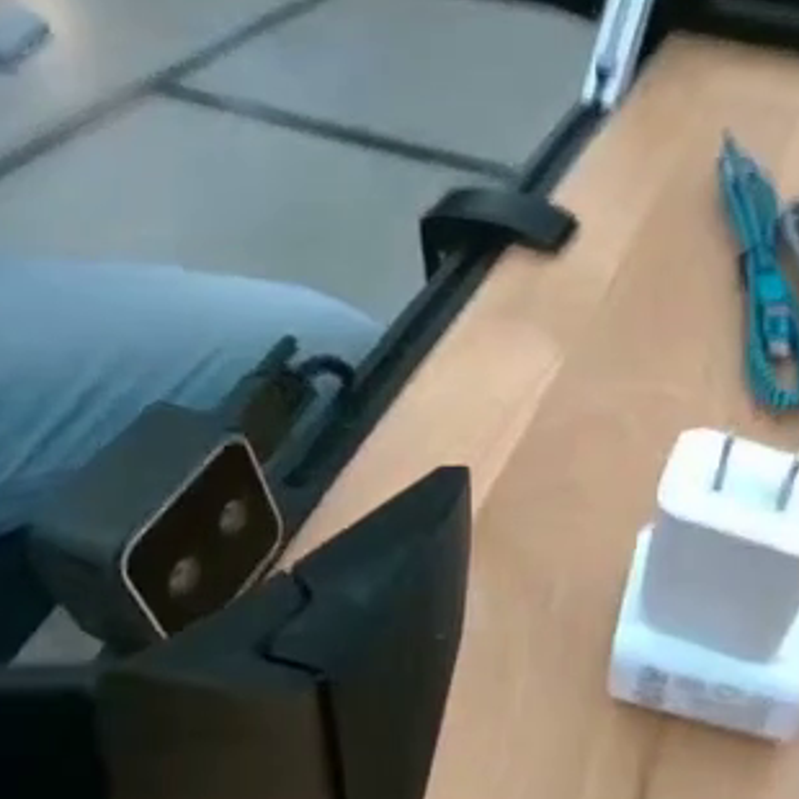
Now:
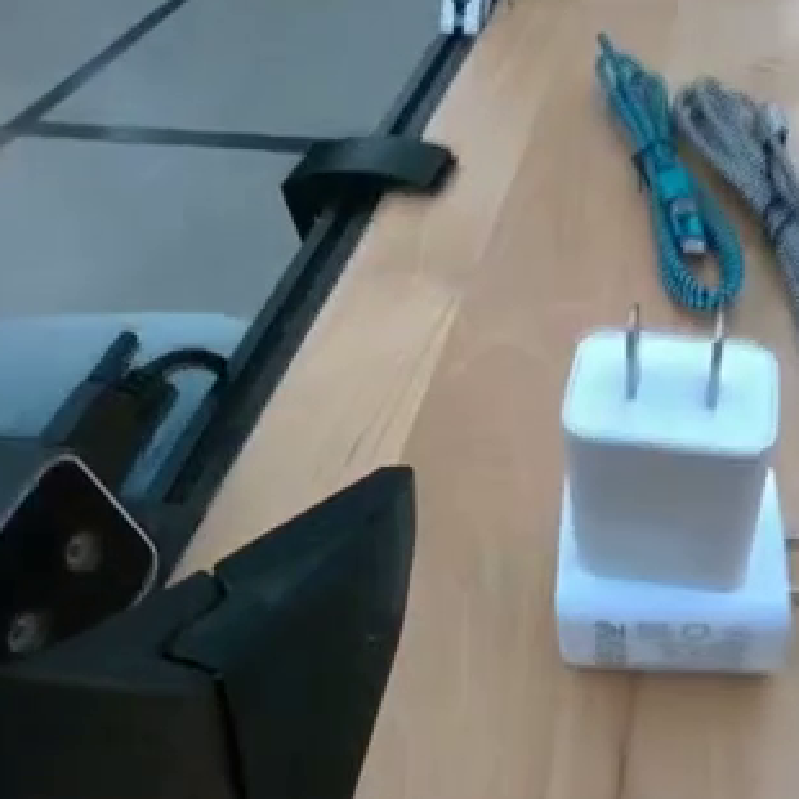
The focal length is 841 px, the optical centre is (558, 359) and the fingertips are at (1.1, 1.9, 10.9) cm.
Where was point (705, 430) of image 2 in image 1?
[773, 529]
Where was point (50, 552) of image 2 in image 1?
[210, 512]
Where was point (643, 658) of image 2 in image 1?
[677, 705]
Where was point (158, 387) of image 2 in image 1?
[301, 387]
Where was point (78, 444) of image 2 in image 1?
[246, 429]
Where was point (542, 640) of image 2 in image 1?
[593, 672]
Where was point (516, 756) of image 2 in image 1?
[555, 766]
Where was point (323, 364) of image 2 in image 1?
[435, 392]
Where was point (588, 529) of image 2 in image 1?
[656, 589]
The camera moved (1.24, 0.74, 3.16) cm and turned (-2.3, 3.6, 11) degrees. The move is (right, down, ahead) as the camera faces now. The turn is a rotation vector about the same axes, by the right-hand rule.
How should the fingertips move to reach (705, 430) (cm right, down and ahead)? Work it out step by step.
In image 1: (773, 529)
Lens distortion: small
Without the rotation = (773, 529) rotated by (2.3, -3.6, -11) degrees = (741, 454)
Disparity in x = 741 − 705 = 36 px
Pixels from centre = 741 − 558 = 183 px
Depth = (focal length × move right − pixels from centre × move ahead) ÷ disparity = (841 × 1.24 − 183 × 3.16) ÷ 36 = (1042.84 − 578.28) ÷ 36 = 464.56 ÷ 36 = 12.9 cm
Right of the camera = (x − centre x) × depth ÷ focal length = (705 − 558) × 12.9 ÷ 841 = 2.3 cm
Down from the camera = (y − centre y) × depth ÷ focal length = (430 − 359) × 12.9 ÷ 841 = 1.1 cm
From the fingertips = (right, down, depth) − fingertips = (2.3, 1.1, 12.9) − (1.1, 1.9, 10.9) = (1.2, -0.8, 2.0) cm
Between the fingers? no
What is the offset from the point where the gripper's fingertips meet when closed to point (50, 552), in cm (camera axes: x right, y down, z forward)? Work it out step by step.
In image 1: (210, 512)
Lens distortion: small
Without the rotation = (210, 512) rotated by (2.3, -3.6, -11) degrees = (183, 551)
Disparity in x = 183 − 50 = 133 px
Pixels from centre = 183 − 558 = -375 px
Depth = (focal length × move right − pixels from centre × move ahead) ÷ disparity = (841 × 1.24 − (-375) × 3.16) ÷ 133 = (1042.84 − (-1185)) ÷ 133 = 2227.84 ÷ 133 = 16.8 cm
Right of the camera = (x − centre x) × depth ÷ focal length = (50 − 558) × 16.8 ÷ 841 = -10.1 cm
Down from the camera = (y − centre y) × depth ÷ focal length = (552 − 359) × 16.8 ÷ 841 = 3.9 cm
From the fingertips = (right, down, depth) − fingertips = (-10.1, 3.9, 16.8) − (1.1, 1.9, 10.9) = (-11.2, 2.0, 5.9) cm
Between the fingers? no
